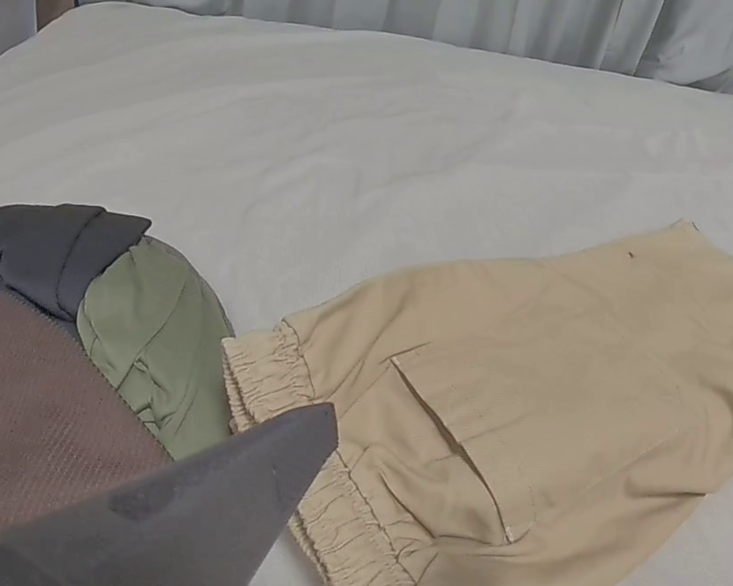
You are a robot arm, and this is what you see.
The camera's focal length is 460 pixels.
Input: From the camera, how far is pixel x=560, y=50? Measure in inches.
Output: 42.2 in
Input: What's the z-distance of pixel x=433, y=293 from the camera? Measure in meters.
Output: 0.282 m
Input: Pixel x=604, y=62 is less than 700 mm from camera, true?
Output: no
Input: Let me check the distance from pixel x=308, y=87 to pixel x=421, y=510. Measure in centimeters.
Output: 61.1 cm
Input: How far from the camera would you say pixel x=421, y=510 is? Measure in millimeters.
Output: 196 mm
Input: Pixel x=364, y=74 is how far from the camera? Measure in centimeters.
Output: 72.9 cm
